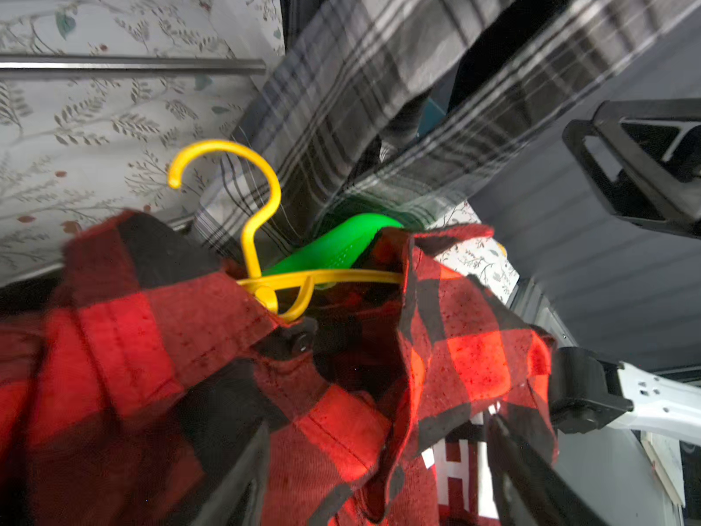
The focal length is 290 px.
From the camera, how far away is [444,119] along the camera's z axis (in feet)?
0.544

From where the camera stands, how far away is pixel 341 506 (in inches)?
5.02

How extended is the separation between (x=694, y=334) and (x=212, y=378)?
0.794m

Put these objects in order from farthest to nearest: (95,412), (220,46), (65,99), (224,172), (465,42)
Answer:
(220,46) → (65,99) → (224,172) → (465,42) → (95,412)

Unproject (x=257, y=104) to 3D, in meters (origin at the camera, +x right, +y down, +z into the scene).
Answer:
(-0.061, -0.100, 0.205)

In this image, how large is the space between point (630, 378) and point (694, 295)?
33.4 centimetres

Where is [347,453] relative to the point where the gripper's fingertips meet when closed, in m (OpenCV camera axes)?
(-0.010, 0.031, 0.040)

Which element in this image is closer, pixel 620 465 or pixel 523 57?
pixel 523 57

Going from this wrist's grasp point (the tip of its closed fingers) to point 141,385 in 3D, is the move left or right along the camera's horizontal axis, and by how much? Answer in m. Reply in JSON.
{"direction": "left", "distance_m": 0.076}

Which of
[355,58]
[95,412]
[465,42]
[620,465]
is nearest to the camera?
[95,412]

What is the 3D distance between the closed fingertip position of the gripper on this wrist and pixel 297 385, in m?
0.061

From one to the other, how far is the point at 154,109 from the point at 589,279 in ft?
2.476

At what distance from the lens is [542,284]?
0.624 meters

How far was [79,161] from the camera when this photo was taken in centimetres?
27.0

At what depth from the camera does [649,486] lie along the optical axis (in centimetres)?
55.4

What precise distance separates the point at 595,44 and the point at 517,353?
16.5 cm

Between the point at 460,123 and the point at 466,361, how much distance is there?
0.428ft

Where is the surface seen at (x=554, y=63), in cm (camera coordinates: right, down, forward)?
(9.6, -8.8, 13.0)

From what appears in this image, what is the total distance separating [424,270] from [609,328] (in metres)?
0.660

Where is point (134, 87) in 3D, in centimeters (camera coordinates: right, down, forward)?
(-21.9, -16.9, 32.3)

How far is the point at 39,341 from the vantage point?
99mm

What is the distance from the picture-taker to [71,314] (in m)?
0.103

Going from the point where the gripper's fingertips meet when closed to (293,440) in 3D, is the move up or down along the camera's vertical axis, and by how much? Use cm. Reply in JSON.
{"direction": "down", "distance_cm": 2.1}

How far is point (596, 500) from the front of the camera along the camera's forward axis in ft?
1.492

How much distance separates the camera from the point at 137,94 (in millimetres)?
321

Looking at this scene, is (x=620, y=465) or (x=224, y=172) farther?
(x=620, y=465)

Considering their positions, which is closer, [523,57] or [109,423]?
[109,423]
